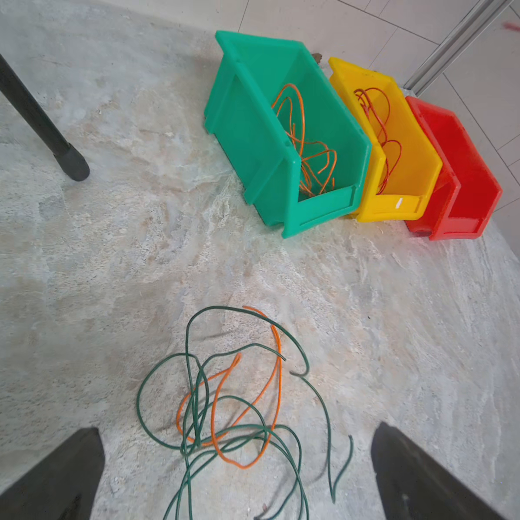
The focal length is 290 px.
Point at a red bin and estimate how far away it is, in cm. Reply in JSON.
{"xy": [475, 203], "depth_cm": 41.7}
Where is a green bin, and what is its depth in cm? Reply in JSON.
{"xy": [263, 64], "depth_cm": 31.1}
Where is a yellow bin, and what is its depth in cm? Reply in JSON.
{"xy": [402, 201], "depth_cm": 35.3}
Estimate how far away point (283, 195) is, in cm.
26.2
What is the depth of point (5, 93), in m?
0.172
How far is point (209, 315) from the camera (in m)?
0.239
